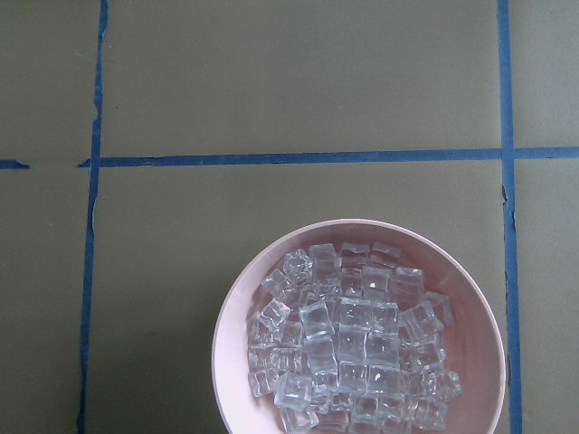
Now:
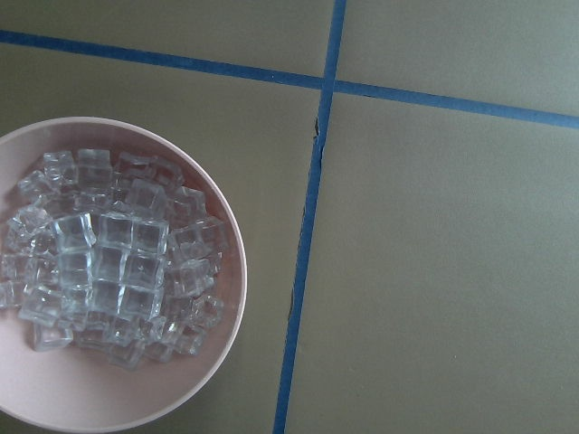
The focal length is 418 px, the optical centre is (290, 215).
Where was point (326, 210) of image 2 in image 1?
[528, 271]
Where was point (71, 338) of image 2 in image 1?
[316, 421]
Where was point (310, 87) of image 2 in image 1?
[491, 158]
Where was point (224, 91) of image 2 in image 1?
[411, 175]
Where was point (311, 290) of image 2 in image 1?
[527, 353]
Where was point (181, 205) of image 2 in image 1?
[406, 285]
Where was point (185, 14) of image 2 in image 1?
[366, 116]
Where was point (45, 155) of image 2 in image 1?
[286, 256]
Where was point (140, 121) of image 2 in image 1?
[339, 213]
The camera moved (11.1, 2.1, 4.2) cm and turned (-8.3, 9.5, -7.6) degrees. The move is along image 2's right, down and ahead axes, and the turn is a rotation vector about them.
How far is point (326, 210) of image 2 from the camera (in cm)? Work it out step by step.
Match in image 1: (528, 271)
Lens distortion: small
With the camera's turn undone = (528, 271) rotated by (8.3, -9.5, 7.6) degrees = (437, 232)
Parallax in x = 437 - 326 = 111 px
Pixels from centre = 437 - 290 = 147 px
Depth = (focal length * move right - pixels from centre * move ahead) / parallax = (418 * 11.1 - 147 * 4.2) / 111 = (4639.8 - 617.4) / 111 = 4022.4 / 111 = 36.2 cm
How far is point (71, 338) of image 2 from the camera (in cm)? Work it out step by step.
Match in image 1: (316, 421)
Lens distortion: small
With the camera's turn undone = (316, 421) rotated by (8.3, -9.5, 7.6) degrees = (225, 349)
Parallax in x = 225 - 71 = 154 px
Pixels from centre = 225 - 290 = -65 px
Depth = (focal length * move right - pixels from centre * move ahead) / parallax = (418 * 11.1 - (-65) * 4.2) / 154 = (4639.8 - (-273)) / 154 = 4912.8 / 154 = 31.9 cm
